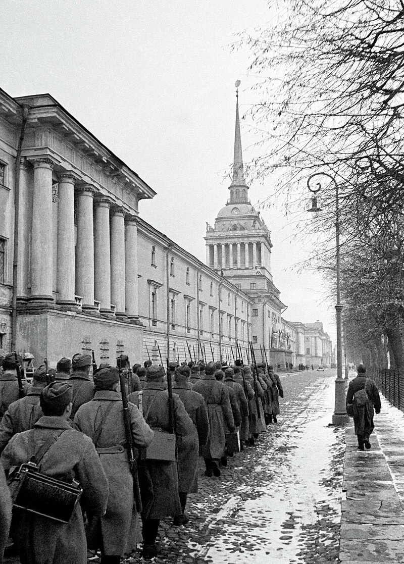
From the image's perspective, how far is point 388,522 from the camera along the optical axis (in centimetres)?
666

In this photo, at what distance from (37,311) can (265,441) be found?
478 inches

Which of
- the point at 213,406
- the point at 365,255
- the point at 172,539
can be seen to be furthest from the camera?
the point at 365,255

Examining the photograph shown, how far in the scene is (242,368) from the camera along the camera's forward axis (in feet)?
47.1

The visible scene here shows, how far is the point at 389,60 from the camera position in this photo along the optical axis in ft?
22.5

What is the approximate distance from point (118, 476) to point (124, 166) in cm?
2772

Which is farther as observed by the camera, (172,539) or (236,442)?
(236,442)

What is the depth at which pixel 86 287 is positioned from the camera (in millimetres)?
28031

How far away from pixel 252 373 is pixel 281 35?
33.9 feet

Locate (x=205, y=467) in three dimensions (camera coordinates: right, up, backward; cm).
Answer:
(6, -360, -1142)

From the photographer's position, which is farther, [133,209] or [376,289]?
[133,209]

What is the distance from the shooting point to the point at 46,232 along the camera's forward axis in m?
24.0

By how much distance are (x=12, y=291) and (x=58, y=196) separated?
17.2ft

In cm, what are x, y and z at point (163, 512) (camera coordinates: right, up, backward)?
(-43, -254, -649)

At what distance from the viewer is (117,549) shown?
16.7 feet

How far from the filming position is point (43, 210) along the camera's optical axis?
24.2 meters

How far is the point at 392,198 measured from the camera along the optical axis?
8516 mm

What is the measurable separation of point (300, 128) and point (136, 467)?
487 cm

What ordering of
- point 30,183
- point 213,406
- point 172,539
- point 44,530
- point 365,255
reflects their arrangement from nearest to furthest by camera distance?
point 44,530 < point 172,539 < point 213,406 < point 365,255 < point 30,183

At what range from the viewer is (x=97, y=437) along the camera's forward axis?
17.6ft

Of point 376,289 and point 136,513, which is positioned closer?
point 136,513

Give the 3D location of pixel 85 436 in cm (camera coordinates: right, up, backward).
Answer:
(-84, -110, -420)

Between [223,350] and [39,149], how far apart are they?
49.7m
